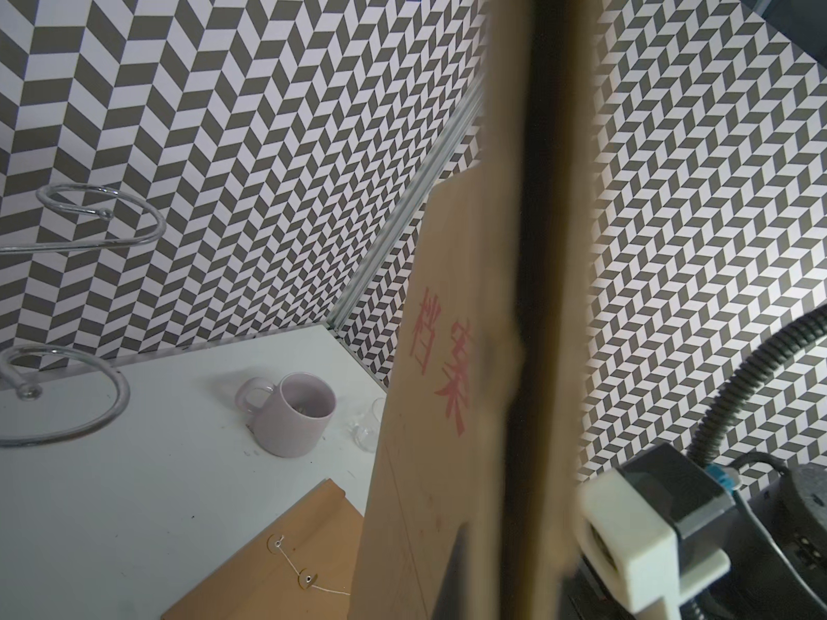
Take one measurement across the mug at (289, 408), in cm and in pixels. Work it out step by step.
True span ~ 11.3 cm
Edge pixels: (276, 384), (312, 448)
Span in the image = sqrt((312 - 276)**2 + (448 - 384)**2) = 73 px
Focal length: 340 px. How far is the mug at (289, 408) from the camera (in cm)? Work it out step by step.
Distance from the camera = focal length * true span / span in the image = 340 * 11.3 / 73 = 52.6 cm
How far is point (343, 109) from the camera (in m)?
0.500
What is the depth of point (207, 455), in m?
0.472
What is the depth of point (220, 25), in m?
0.334
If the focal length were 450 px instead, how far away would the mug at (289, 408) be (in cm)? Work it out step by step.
Distance from the camera = focal length * true span / span in the image = 450 * 11.3 / 73 = 69.7 cm
